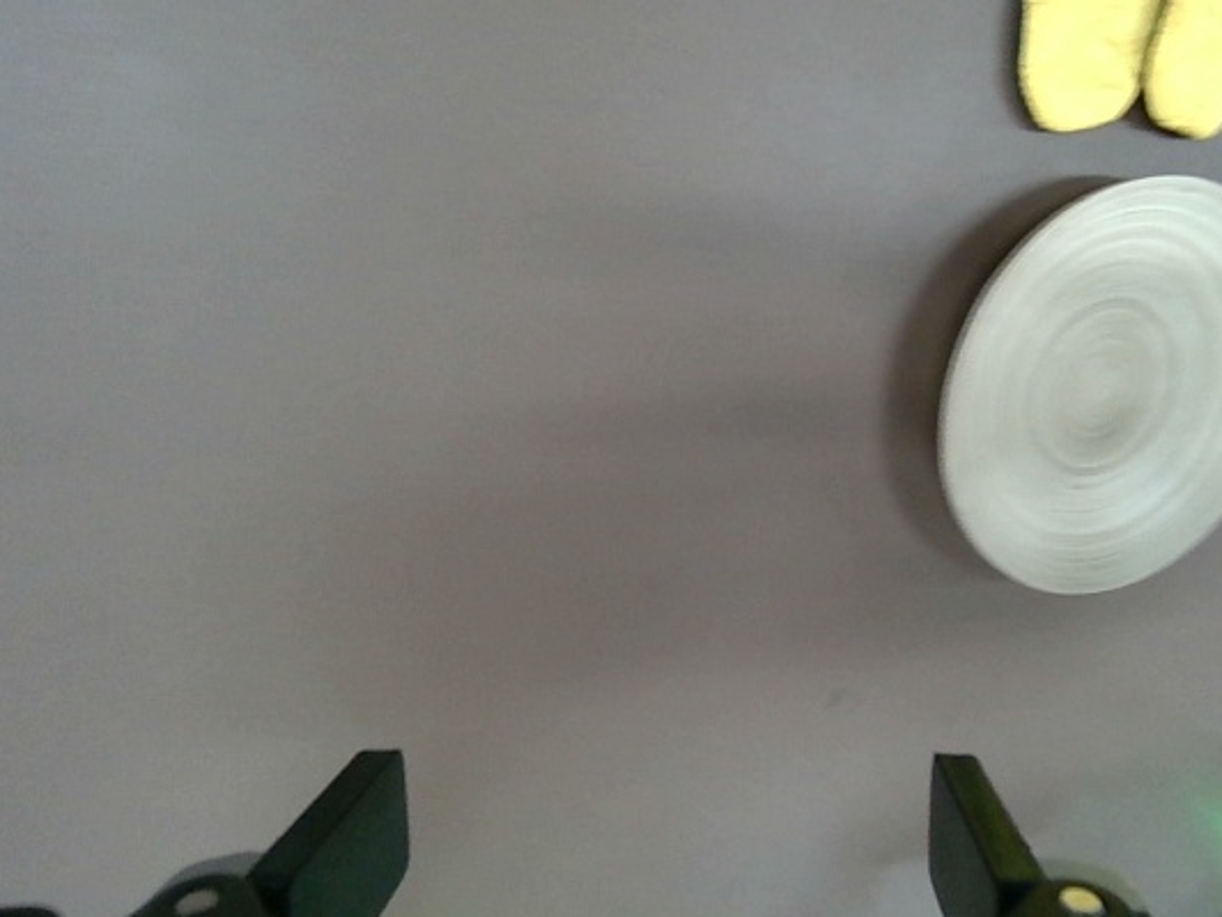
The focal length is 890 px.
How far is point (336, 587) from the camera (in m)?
0.520
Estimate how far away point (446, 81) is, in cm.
45.3
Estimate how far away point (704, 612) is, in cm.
61.0
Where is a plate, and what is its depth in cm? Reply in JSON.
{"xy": [1117, 391], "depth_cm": 64.5}
